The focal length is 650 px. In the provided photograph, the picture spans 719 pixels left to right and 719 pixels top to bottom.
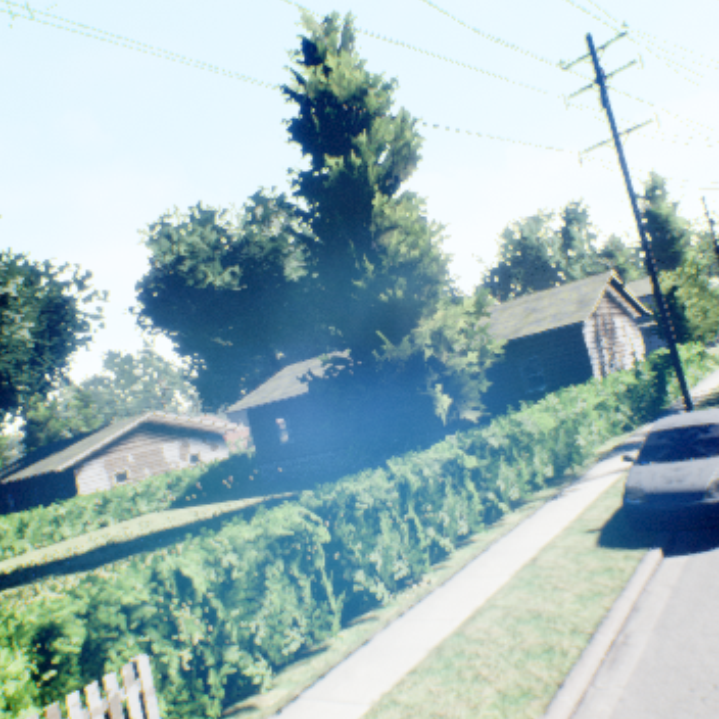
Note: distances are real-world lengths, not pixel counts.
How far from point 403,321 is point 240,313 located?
2660cm

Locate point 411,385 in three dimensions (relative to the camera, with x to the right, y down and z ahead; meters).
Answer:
(2.12, 1.00, 26.40)

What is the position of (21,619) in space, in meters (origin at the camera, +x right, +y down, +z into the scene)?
(-3.21, 2.46, 6.31)

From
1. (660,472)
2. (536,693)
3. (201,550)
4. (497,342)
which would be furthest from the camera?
(497,342)

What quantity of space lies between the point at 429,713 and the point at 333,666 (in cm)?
213

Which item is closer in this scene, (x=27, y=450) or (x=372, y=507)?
(x=372, y=507)

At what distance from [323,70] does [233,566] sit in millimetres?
26135

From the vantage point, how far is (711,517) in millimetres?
10003

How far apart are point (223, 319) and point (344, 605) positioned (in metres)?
42.9

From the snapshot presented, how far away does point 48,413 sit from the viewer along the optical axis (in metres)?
64.7

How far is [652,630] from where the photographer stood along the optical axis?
760cm

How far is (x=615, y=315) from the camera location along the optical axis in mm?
32291

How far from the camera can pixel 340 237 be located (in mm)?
27840

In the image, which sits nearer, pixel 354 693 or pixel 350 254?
pixel 354 693

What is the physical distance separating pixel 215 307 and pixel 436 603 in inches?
1700

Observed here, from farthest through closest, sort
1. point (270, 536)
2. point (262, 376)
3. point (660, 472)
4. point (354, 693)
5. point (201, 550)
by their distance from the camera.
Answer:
point (262, 376), point (660, 472), point (270, 536), point (201, 550), point (354, 693)

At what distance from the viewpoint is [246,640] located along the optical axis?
8.38m

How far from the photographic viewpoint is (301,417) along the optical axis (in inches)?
1435

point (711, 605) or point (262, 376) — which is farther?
point (262, 376)

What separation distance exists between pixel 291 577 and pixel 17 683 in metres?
4.03

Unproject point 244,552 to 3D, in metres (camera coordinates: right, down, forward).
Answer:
(-1.47, 2.46, 8.43)

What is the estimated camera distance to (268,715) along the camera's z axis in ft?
24.7

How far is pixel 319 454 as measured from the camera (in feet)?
117
